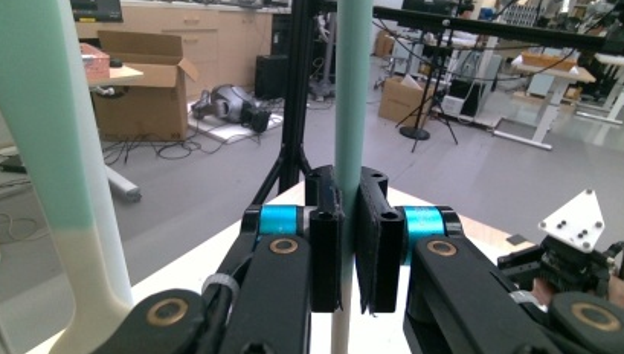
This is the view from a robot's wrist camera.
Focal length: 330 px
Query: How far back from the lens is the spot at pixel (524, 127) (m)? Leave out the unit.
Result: 3.436
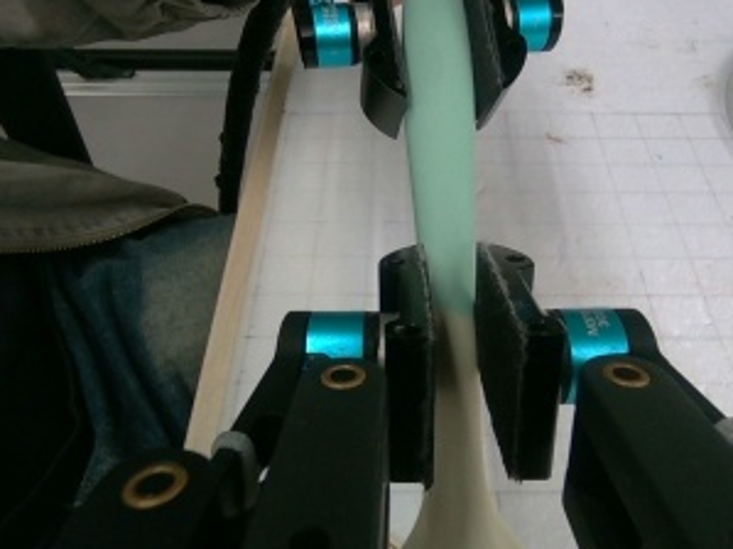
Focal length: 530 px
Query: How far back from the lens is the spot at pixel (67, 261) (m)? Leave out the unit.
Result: 0.342
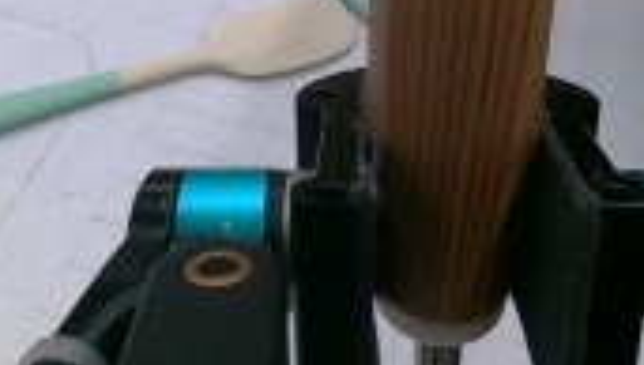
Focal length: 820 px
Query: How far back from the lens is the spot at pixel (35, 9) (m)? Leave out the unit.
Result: 0.367
